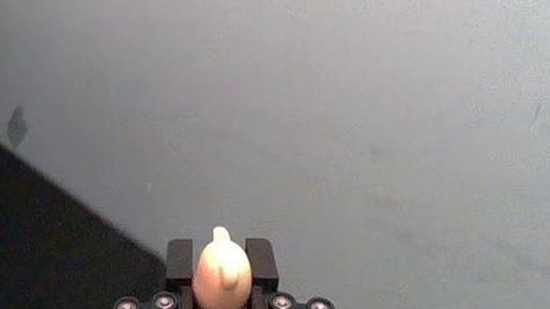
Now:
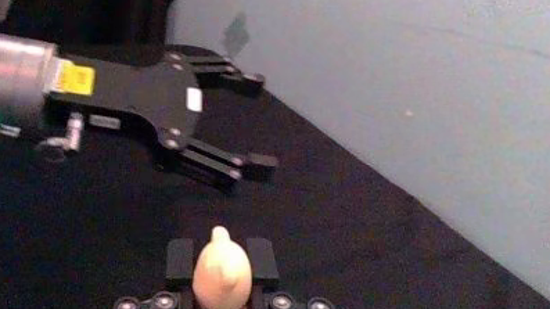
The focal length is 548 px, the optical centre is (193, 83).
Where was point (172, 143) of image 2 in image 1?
out of view
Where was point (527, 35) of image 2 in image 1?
[211, 116]
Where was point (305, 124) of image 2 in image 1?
[75, 203]
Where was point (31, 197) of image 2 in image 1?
out of view
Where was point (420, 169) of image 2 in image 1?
[162, 230]
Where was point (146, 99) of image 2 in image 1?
out of view
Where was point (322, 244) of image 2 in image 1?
out of view
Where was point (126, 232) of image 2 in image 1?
out of view
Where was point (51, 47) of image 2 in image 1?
out of view
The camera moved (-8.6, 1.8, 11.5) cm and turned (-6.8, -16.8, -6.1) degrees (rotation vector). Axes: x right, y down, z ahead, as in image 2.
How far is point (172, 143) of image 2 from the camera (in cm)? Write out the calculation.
Match in image 1: out of view, so can't triangulate
Depth by eye: about 33.1 cm
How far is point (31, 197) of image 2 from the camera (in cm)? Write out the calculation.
Match in image 1: out of view, so can't triangulate
Depth by eye: about 46.7 cm
